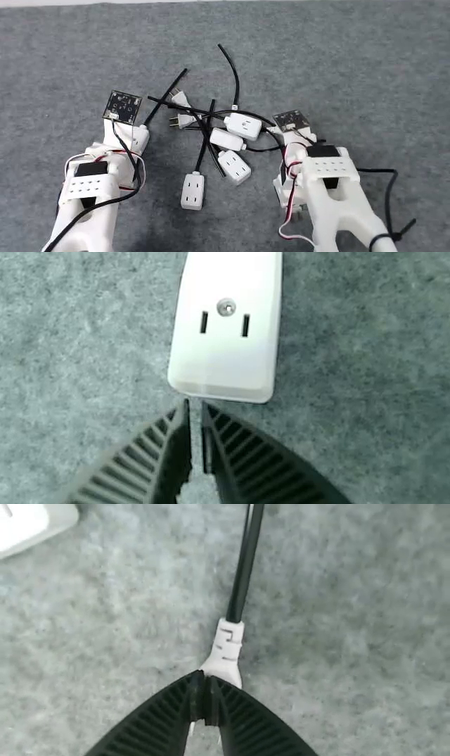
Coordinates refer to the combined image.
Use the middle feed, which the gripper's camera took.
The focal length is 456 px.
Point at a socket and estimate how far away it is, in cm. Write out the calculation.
Pixel: (224, 329)
Endpoints: (179, 300), (280, 311)
Size in the image = √((280 − 179)² + (311 − 300)²) = 102 px
True size ≈ 3.0 cm
Depth = focal length × true size ÷ size in the image = 456 × 3.0 ÷ 102 = 13.4 cm
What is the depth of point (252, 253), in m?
0.133
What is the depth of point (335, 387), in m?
0.145
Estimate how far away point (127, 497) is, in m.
0.087
